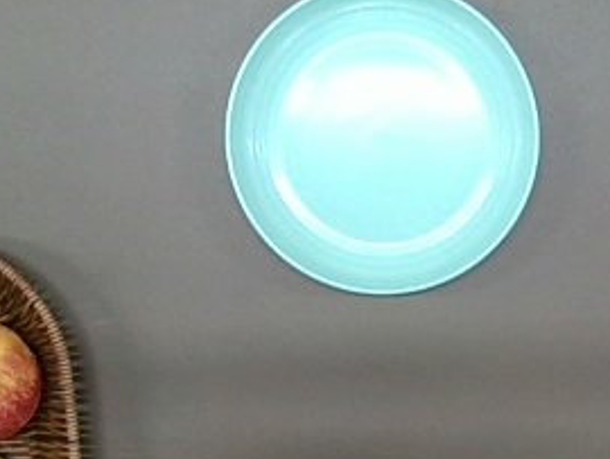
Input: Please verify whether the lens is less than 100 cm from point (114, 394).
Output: Yes
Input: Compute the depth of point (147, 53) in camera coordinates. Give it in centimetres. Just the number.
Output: 59.3
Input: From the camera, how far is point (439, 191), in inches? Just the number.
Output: 22.3
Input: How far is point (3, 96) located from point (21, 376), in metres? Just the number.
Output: 0.186
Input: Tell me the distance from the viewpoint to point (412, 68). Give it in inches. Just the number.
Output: 22.3
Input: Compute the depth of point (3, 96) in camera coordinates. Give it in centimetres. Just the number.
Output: 60.6
